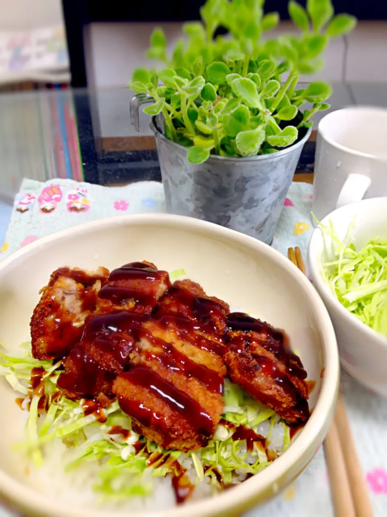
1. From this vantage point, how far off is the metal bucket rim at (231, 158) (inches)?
16.5 in.
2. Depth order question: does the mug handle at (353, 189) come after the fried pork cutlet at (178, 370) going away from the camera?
Yep.
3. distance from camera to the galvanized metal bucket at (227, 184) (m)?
0.437 m.
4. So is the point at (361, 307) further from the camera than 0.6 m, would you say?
Nope.
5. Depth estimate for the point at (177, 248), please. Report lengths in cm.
45.1 cm.
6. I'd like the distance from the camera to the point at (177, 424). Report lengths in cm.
34.4 cm.
